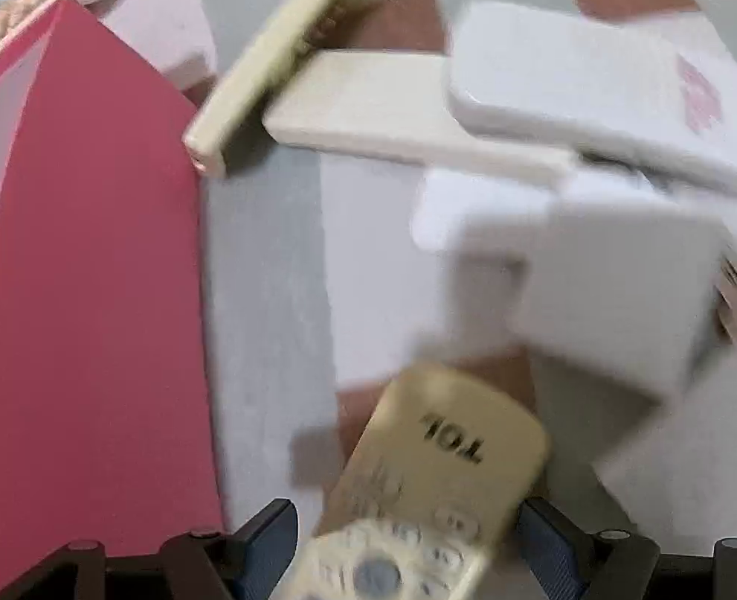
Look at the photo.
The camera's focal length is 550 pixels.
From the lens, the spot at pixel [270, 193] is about 24 cm away.
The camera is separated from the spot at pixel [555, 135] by 16 cm.
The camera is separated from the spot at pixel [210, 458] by 20 cm.
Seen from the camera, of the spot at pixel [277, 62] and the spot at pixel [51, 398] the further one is the spot at pixel [277, 62].
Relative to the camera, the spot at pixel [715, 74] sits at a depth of 14 cm.
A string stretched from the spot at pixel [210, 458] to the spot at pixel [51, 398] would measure 7 cm.
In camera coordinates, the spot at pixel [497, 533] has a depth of 13 cm.
